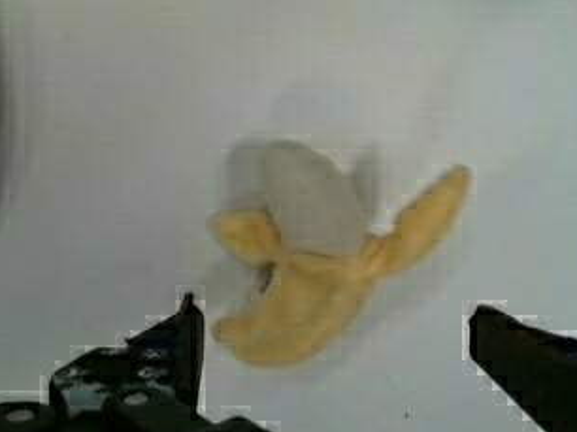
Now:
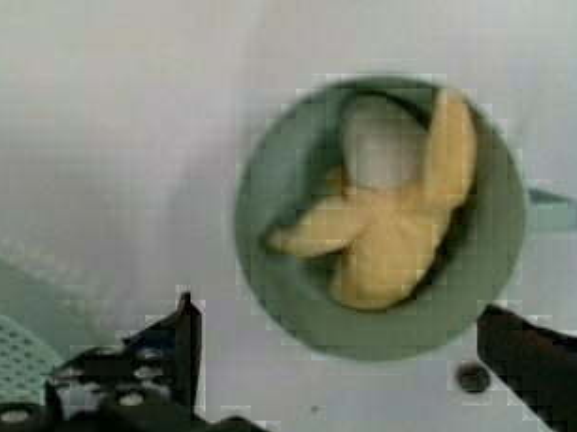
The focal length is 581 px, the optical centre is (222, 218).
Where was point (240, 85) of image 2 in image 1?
out of view
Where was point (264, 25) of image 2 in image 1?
out of view
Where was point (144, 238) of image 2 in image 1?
out of view
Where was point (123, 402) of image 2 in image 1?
on the gripper
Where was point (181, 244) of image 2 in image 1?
out of view
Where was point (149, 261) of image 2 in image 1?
out of view
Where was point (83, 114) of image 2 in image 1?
out of view
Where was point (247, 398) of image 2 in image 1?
out of view
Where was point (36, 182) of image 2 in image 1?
out of view
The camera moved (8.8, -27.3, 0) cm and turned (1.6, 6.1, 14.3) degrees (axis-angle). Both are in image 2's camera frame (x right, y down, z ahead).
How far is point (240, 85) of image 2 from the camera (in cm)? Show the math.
Same point in image 1: out of view, so can't triangulate
Depth by eye ≈ 30.7 cm
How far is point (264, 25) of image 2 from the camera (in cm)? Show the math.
Same point in image 1: out of view, so can't triangulate
Depth by eye ≈ 31.1 cm
